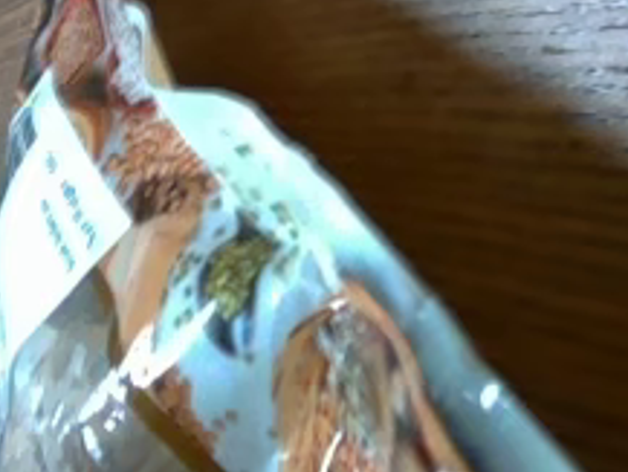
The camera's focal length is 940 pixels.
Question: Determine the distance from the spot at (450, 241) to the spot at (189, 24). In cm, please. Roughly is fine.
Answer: About 6 centimetres.

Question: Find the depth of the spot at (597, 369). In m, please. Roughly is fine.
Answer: About 0.08 metres.

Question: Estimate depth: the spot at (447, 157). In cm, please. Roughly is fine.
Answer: About 10 centimetres.

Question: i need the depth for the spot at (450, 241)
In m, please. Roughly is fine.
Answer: About 0.10 metres.

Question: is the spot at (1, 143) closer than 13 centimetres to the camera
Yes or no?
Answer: No.

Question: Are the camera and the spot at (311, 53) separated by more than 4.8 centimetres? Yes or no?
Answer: Yes.

